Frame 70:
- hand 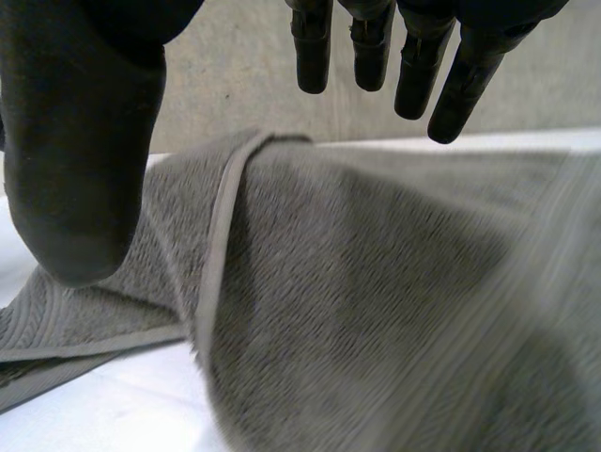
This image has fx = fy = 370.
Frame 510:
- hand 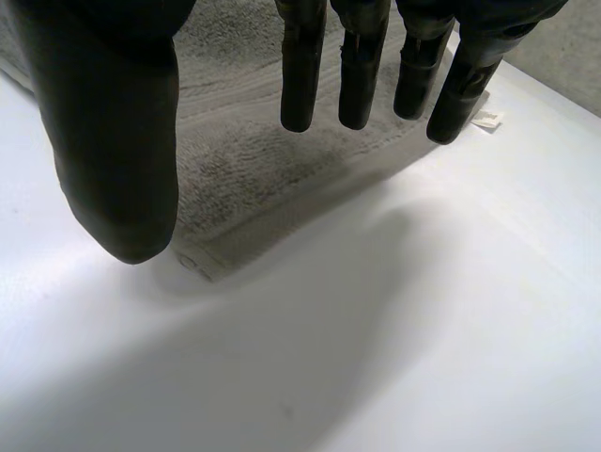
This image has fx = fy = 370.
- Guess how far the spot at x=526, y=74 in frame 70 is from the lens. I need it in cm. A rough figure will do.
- 51cm
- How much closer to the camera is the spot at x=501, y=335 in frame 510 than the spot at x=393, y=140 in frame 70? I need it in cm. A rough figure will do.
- 34cm
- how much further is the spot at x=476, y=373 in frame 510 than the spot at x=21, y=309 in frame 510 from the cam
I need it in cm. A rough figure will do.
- 3cm
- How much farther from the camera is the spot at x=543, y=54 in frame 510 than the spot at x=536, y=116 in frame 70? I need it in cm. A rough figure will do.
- 10cm
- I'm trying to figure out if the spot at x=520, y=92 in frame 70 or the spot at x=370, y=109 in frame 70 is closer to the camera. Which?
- the spot at x=520, y=92 in frame 70
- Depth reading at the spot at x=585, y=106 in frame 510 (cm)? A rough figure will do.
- 60cm
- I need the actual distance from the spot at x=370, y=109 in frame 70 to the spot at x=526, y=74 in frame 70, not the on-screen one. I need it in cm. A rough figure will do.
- 22cm
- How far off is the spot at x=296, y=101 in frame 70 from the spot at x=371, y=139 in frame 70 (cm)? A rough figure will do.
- 15cm
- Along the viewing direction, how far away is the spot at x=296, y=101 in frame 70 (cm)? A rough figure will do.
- 66cm
